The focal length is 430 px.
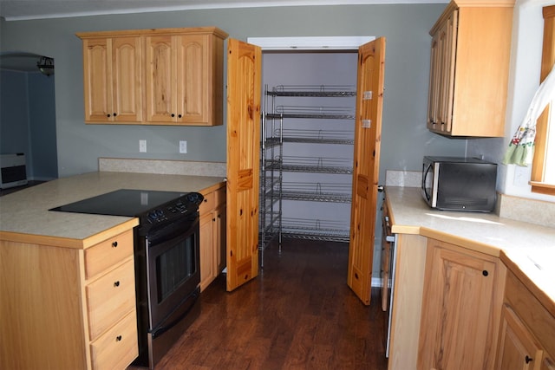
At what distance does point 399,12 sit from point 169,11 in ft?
6.43

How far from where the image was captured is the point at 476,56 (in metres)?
2.54

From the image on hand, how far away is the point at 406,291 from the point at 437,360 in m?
0.36

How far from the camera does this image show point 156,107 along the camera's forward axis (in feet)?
11.5

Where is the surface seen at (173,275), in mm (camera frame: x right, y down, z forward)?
(-632, 555, 2596)

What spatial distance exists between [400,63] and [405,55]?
0.08m

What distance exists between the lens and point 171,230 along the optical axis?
2.50 m

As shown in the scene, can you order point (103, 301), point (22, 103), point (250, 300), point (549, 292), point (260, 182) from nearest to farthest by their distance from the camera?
point (549, 292), point (103, 301), point (250, 300), point (260, 182), point (22, 103)

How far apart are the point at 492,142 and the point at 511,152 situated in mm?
526

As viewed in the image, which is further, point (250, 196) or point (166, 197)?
point (250, 196)

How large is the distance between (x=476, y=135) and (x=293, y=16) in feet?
5.98

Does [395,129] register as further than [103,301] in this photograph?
Yes

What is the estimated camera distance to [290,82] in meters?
5.14

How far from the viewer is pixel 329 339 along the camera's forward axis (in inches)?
109

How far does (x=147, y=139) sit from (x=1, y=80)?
6106mm

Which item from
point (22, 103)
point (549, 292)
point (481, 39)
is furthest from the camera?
point (22, 103)

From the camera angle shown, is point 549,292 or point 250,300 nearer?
point 549,292

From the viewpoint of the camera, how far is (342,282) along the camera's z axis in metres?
3.72

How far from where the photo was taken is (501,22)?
98.4 inches

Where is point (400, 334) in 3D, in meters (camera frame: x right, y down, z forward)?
(0.66, 0.80, 2.28)

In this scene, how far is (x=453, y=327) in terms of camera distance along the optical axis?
2051 mm

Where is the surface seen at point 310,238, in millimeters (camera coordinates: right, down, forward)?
(391, 629, 4980)

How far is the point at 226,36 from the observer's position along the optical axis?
3631 mm
